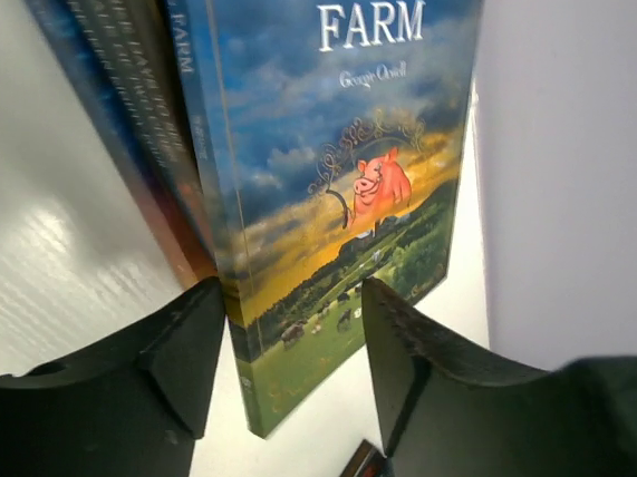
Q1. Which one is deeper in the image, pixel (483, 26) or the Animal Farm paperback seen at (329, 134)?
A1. pixel (483, 26)

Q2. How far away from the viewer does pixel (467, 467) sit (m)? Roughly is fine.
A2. 0.06

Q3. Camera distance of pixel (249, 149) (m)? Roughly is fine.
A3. 0.13

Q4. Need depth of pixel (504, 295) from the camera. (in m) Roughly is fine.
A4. 0.61

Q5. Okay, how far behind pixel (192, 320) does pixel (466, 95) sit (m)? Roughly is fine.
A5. 0.09

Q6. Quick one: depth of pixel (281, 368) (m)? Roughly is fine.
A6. 0.17

